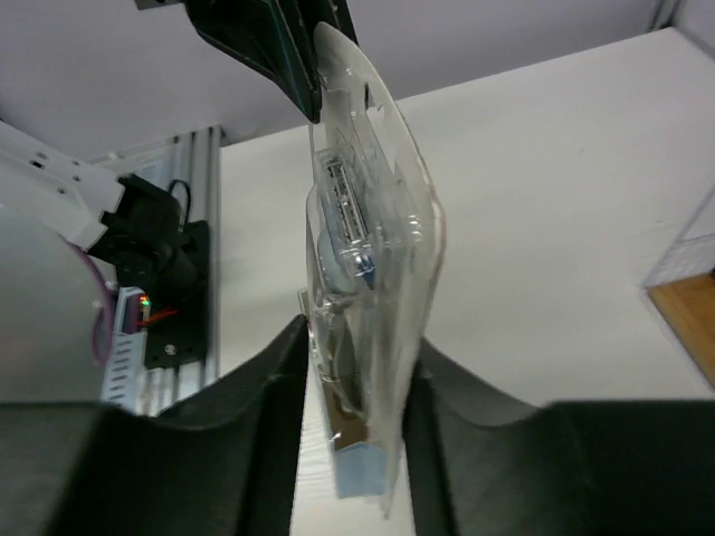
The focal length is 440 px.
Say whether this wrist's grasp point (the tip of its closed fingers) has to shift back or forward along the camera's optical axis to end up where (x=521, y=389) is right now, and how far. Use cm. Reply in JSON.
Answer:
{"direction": "forward", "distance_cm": 24.4}

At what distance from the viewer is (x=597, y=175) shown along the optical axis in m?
0.511

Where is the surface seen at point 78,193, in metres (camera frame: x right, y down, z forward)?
(-0.239, -0.065, 0.373)

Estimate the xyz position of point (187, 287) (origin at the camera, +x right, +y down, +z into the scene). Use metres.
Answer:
(-0.190, 0.021, 0.491)

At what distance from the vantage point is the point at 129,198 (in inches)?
16.20

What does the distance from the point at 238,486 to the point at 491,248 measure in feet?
1.491

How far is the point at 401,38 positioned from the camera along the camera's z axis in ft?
2.101

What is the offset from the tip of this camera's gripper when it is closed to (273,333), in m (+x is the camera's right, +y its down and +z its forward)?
(-0.087, 0.049, 0.324)

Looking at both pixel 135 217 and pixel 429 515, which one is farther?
pixel 135 217

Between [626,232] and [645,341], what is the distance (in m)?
0.126

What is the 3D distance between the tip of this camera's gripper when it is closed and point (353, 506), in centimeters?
28.0

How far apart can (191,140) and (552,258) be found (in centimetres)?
56.4

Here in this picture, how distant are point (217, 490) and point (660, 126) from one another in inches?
25.78

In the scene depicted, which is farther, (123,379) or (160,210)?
(123,379)

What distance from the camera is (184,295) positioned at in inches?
19.47

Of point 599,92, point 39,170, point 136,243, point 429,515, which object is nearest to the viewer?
point 429,515

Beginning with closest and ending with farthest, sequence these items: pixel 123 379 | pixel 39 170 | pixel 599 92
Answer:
1. pixel 39 170
2. pixel 123 379
3. pixel 599 92

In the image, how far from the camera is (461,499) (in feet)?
0.202

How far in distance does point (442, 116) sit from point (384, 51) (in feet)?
0.463

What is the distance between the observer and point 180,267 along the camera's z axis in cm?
47.0

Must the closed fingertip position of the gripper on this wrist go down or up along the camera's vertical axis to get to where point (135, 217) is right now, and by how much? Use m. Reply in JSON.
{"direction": "up", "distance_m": 0.069}

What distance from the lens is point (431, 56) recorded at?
0.671 m

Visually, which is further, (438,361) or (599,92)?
(599,92)

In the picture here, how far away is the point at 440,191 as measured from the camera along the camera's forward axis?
54.1 cm

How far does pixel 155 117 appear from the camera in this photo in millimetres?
680

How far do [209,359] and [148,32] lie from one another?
44.7 centimetres

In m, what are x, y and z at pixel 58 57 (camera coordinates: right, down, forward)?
(-0.402, -0.286, 0.585)
